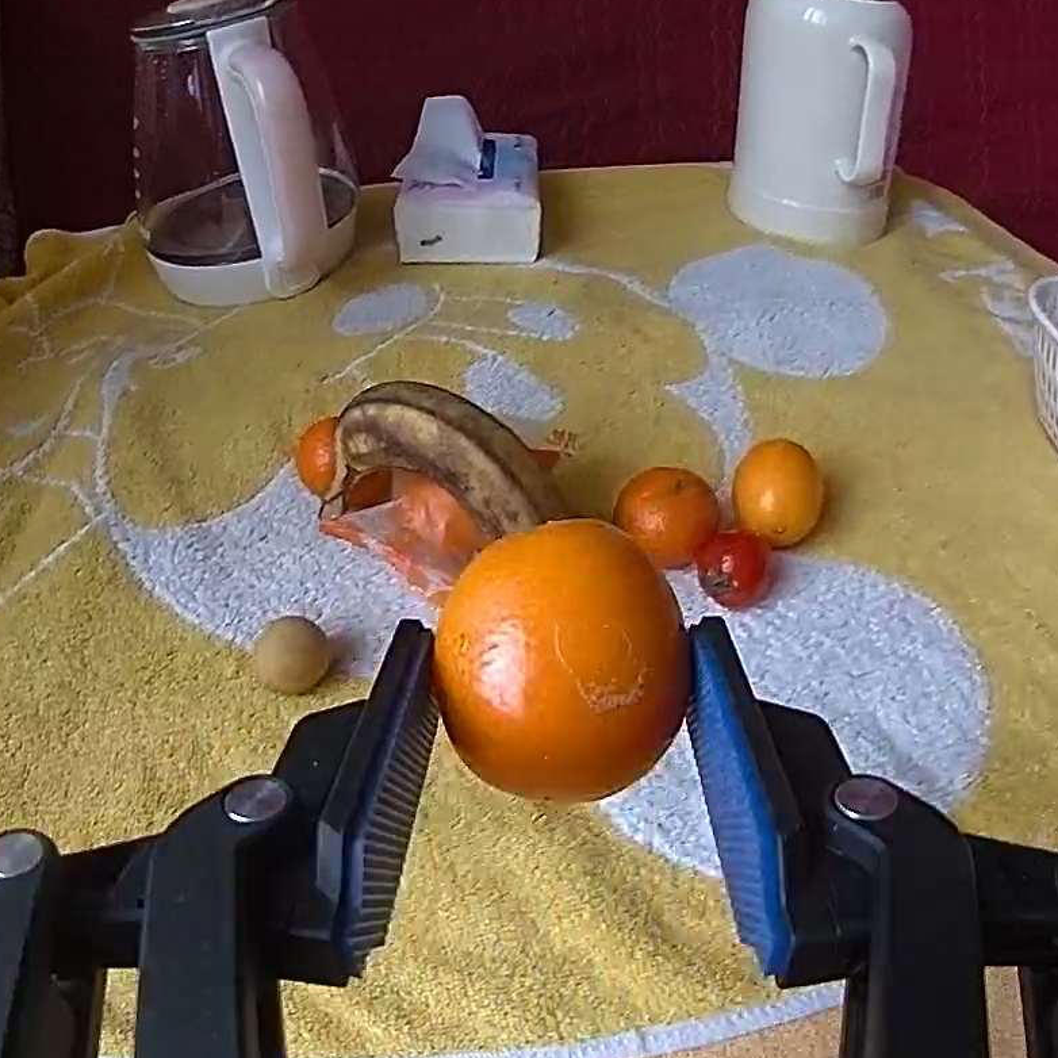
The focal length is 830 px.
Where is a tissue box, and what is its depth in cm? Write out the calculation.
Pixel: (468, 194)
Edges: (398, 180), (539, 181)
Apparent size = √((539 − 398)² + (181 − 180)²) = 141 px
Physical size ≈ 9.2 cm
Distance = focal length × physical size ÷ apparent size = 830 × 9.2 ÷ 141 = 54.2 cm
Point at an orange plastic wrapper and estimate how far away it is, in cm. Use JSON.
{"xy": [407, 532], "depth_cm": 29.8}
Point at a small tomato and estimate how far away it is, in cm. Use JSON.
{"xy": [732, 568], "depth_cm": 29.5}
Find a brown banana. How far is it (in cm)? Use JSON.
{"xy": [455, 447], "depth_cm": 27.4}
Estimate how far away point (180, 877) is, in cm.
6.2
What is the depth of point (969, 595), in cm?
30.3
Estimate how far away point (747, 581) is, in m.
0.29
